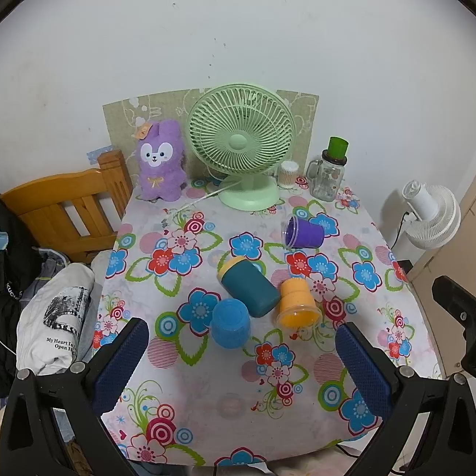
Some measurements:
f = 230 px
Tell me the width of the purple cup seen at <304, 234> in the real world.
about 63 millimeters
gripper aperture needed for the light blue cup seen at <230, 327>?
about 59 millimeters
How much is the distance from the worktop seen at <201, 395> to the purple plush rabbit seen at <162, 164>?
about 526 millimeters
Looking at this picture, how long is the orange cup seen at <297, 301>?
about 93 millimeters
If you stretched a string from the purple cup seen at <304, 234> straight to the teal cup seen at <249, 286>, how long would it be?
about 173 millimeters
Estimate how far from the lens the worktop seen at <201, 395> is.
about 310 millimeters
